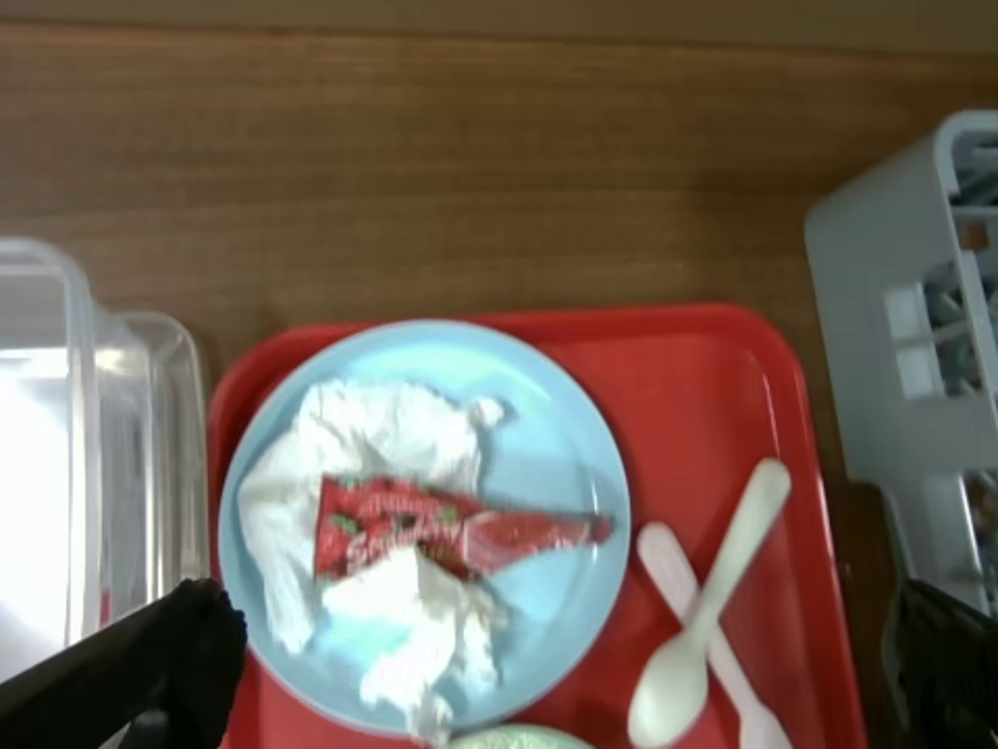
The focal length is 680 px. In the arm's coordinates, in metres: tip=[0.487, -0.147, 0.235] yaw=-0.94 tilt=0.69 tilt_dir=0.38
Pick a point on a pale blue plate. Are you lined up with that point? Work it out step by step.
Pale blue plate: at (552, 450)
Where the gripper would land if lowered straight down: (466, 552)
Error right in the image ≈ 0.042 m
Error up in the image ≈ 0.050 m
Image right, in the arm's axes = (cos(yaw), sin(yaw)) = (cos(-0.94), sin(-0.94)) = (0.590, -0.808)
Image up, in the arm's axes = (-sin(yaw), cos(yaw)) = (0.808, 0.590)
Move = error right * image right + error up * image up = 0.042 * (0.590, -0.808) + 0.050 * (0.808, 0.590) = (0.065, -0.004) m
Target = tip + move = (0.487, -0.147) + (0.065, -0.004) = (0.552, -0.151) m
Distance to move = sqrt(0.065^2 + (-0.004)^2) = 0.065 m
Lined up (within 0.02 m)? 0.065 >= 0.02, so no
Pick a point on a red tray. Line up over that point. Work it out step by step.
Red tray: at (691, 375)
Where the gripper would land if lowered straight down: (466, 552)
Error right in the image ≈ 0.119 m
Error up in the image ≈ 0.092 m
Image right, in the arm's axes = (cos(yaw), sin(yaw)) = (cos(-0.94), sin(-0.94)) = (0.590, -0.808)
Image up, in the arm's axes = (-sin(yaw), cos(yaw)) = (0.808, 0.590)
Move = error right * image right + error up * image up = 0.119 * (0.590, -0.808) + 0.092 * (0.808, 0.590) = (0.145, -0.042) m
Target = tip + move = (0.487, -0.147) + (0.145, -0.042) = (0.632, -0.189) m
Distance to move = sqrt(0.145^2 + (-0.042)^2) = 0.151 m
Lined up to begin with (within 0.02 m)? 0.151 >= 0.02, so no
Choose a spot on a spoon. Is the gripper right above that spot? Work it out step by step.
Spoon: at (662, 710)
Where the gripper would land if lowered straight down: (466, 552)
Error right in the image ≈ 0.090 m
Error up in the image ≈ -0.070 m
Image right, in the arm's axes = (cos(yaw), sin(yaw)) = (cos(-0.94), sin(-0.94)) = (0.590, -0.808)
Image up, in the arm's axes = (-sin(yaw), cos(yaw)) = (0.808, 0.590)
Move = error right * image right + error up * image up = 0.090 * (0.590, -0.808) + (-0.070) * (0.808, 0.590) = (-0.003, -0.114) m
Target = tip + move = (0.487, -0.147) + (-0.003, -0.114) = (0.484, -0.261) m
Distance to move = sqrt((-0.003)^2 + (-0.114)^2) = 0.114 m
Lined up (within 0.02 m)? 0.114 >= 0.02, so no
